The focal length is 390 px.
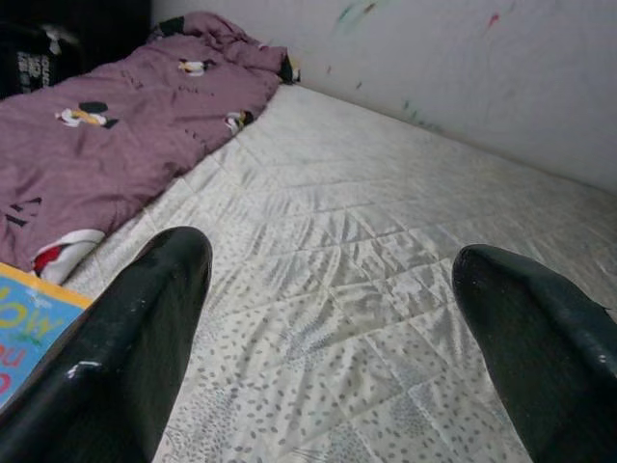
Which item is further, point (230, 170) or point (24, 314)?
point (230, 170)

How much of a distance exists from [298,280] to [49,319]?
0.343 metres

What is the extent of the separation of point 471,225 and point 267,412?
2.296 ft

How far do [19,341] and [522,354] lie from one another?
522mm

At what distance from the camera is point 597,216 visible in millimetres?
1239

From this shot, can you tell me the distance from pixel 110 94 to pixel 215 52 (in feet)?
1.551

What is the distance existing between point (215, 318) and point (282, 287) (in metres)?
0.122

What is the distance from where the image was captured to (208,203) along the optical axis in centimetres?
74.4

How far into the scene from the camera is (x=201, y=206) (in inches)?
28.63

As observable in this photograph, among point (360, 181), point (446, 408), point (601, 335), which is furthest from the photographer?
point (360, 181)

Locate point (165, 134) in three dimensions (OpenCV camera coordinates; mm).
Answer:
(-311, -213, 835)

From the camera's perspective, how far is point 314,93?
1412 millimetres

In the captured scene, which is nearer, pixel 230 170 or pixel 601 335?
pixel 601 335

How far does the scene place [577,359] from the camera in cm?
6.0

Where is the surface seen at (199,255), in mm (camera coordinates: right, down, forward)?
(-27, 5, 95)

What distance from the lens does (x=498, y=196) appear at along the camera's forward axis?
45.29 inches

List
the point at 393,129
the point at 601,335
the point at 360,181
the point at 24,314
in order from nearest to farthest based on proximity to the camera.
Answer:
the point at 601,335, the point at 24,314, the point at 360,181, the point at 393,129

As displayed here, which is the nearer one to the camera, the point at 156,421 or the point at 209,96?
the point at 156,421

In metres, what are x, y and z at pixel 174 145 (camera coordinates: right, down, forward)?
(-0.285, -0.186, 0.813)

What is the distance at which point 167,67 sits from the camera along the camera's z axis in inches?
43.85

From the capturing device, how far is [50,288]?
494 millimetres

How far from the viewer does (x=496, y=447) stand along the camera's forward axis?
0.509 meters

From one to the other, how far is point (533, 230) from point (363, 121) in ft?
2.052
